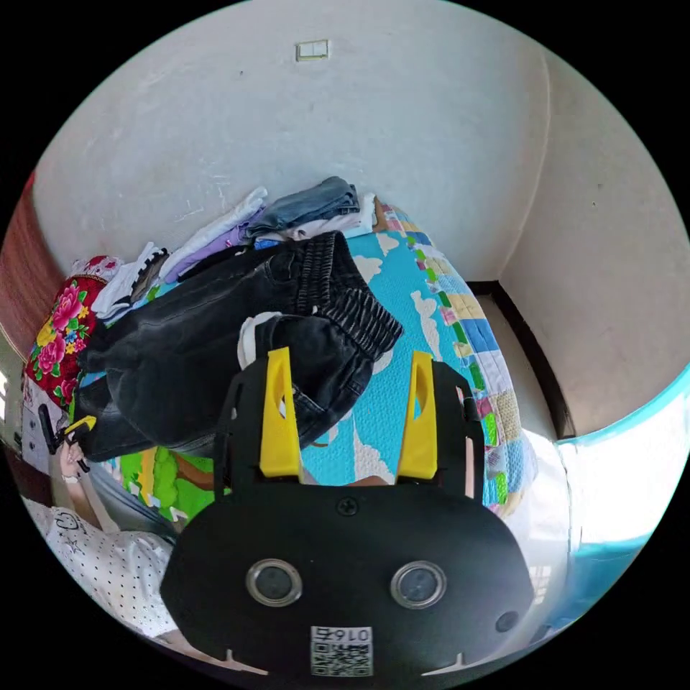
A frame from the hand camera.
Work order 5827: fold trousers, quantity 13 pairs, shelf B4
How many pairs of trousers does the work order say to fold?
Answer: The work order says to fold 13 pairs of trousers.
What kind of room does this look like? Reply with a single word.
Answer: Bedroom
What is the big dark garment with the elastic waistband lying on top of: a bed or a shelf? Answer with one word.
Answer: Bed
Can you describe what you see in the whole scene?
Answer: A pair of dark trousers with an elastic waistband is spread out on a colourful bed cover, with folded clothes lined up along the far side near a plain pale wall. A red floral item lies at the left, and a person in a white dotted top holds another gripper at the lower left. My own black gripper with two yellow fingers is in the foreground.
Using depth, how far is the bright patterned mat @ x=431, y=302 from the point at x=511, y=243? Give it in meters. Reply in plain English.
Answer: Straight-line distance, the bright patterned mat @ x=431, y=302 to the point at x=511, y=243: 1.122 m.
